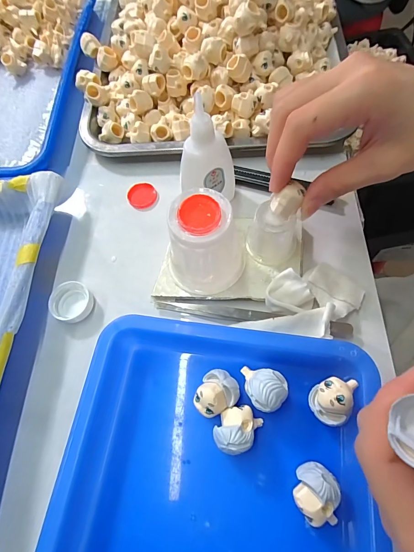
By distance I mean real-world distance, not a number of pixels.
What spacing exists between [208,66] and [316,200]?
0.188 m

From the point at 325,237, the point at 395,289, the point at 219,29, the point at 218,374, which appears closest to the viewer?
the point at 218,374

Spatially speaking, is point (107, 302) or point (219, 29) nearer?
point (107, 302)

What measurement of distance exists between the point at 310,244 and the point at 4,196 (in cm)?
25.8

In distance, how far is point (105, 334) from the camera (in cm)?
20.9

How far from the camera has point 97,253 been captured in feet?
0.867

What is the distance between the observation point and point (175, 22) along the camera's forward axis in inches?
11.77

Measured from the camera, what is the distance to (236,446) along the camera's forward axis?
176 millimetres

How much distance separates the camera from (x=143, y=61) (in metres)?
0.295

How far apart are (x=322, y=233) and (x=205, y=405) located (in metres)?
0.163

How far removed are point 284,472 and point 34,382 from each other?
6.94 inches

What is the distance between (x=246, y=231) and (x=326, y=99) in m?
0.109

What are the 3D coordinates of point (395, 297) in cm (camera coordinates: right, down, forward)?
(21.6, 2.4, 36.2)

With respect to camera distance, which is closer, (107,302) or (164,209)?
(107,302)

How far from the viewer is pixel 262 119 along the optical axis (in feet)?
0.887

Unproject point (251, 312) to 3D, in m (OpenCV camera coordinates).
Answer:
(0.031, 0.026, 0.221)

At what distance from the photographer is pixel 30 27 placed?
35.7 cm

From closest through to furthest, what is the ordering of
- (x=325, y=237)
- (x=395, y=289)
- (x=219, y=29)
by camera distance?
(x=325, y=237), (x=219, y=29), (x=395, y=289)

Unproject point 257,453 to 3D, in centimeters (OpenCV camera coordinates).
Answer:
(3.1, 10.8, 19.1)

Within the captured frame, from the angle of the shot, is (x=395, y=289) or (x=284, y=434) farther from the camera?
(x=395, y=289)

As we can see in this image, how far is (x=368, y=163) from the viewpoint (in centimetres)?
18.1

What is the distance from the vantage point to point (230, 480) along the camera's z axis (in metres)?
0.187
